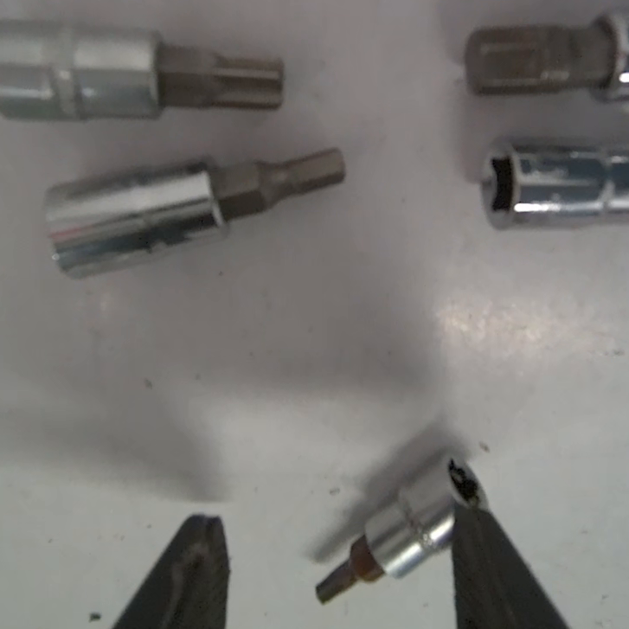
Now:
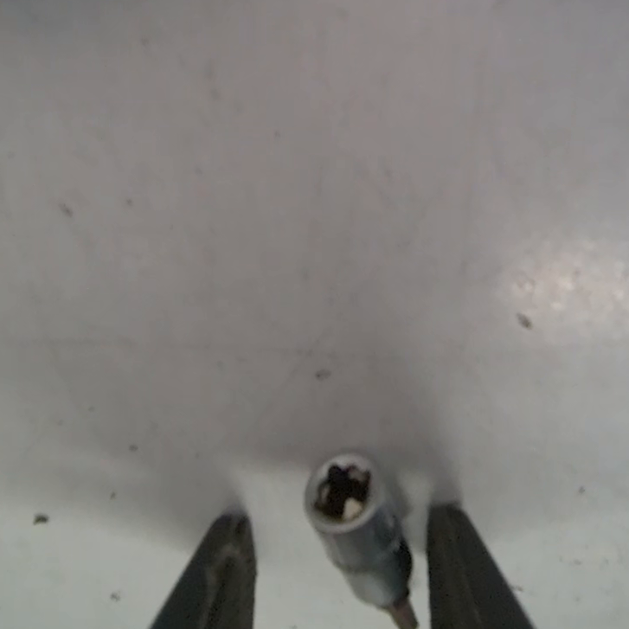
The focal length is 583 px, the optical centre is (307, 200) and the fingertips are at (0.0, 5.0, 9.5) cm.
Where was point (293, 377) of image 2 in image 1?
[312, 494]
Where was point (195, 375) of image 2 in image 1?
[236, 496]
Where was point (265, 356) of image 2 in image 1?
[291, 480]
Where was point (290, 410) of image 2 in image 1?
[307, 518]
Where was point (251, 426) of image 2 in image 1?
[276, 531]
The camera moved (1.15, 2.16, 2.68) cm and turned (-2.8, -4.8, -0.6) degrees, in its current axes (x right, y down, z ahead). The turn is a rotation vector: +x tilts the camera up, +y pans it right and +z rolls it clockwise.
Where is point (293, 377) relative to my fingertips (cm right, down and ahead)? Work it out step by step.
Match in image 1: (312, 494)
Lens distortion: small, but non-square pixels can throw off triangulation
Depth by eye ≈ 7.9 cm
Right of the camera ≈ -0.2 cm
Down from the camera ≈ 2.2 cm
Offset = (right, down, depth) - fingertips = (-0.2, 2.2, 7.9) - (0.0, 5.0, 9.5) = (-0.2, -2.8, -1.6) cm
Between the fingers? no
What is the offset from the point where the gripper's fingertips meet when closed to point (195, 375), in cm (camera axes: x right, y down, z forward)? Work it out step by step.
Match in image 1: (236, 496)
Lens distortion: small
Corrected for the turn = (236, 496) rotated by (2.8, 4.8, 0.6) degrees = (283, 459)
Parallax in x = 283 - 195 = 88 px
Pixels from centre = 283 - 307 = -24 px
Depth = (focal length · move right - pixels from centre · move ahead) / parallax = (583 · 1.15 - (-24) · 2.68) / 88 = (670.45 - (-64.32)) / 88 = 734.77 / 88 = 8.3 cm
Right of the camera = (x - centre x) · depth / focal length = (195 - 307) · 8.3 / 583 = -1.6 cm
Down from the camera = (y - centre y) · depth / focal length = (375 - 200) · 8.3 / 583 = 2.5 cm
Offset = (right, down, depth) - fingertips = (-1.6, 2.5, 8.3) - (0.0, 5.0, 9.5) = (-1.6, -2.5, -1.2) cm
Between the fingers? no
